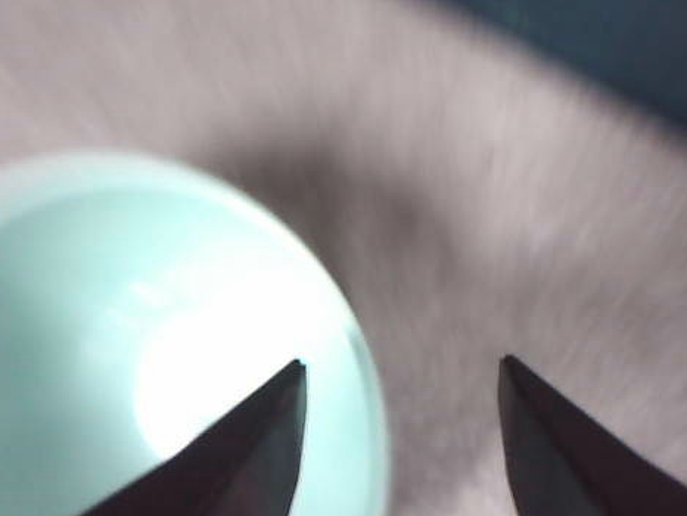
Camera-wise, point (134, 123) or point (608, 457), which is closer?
point (608, 457)
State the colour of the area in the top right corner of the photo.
It is a dark blue-green.
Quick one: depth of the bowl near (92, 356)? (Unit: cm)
19.6
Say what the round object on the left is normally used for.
It is normally used for holding or serving food.
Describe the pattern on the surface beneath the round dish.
Blurry, mottled and streaky
